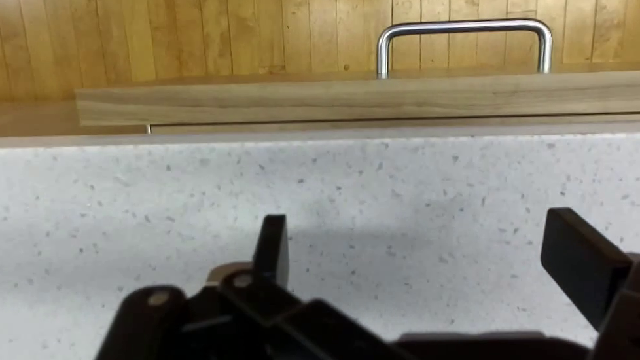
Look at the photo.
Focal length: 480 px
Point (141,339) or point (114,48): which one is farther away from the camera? point (114,48)
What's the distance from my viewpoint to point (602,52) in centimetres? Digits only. 98.2
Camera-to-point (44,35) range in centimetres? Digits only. 108.0
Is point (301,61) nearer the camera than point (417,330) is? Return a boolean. false
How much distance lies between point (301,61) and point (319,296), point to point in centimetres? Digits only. 88.8
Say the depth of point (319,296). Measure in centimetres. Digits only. 21.4
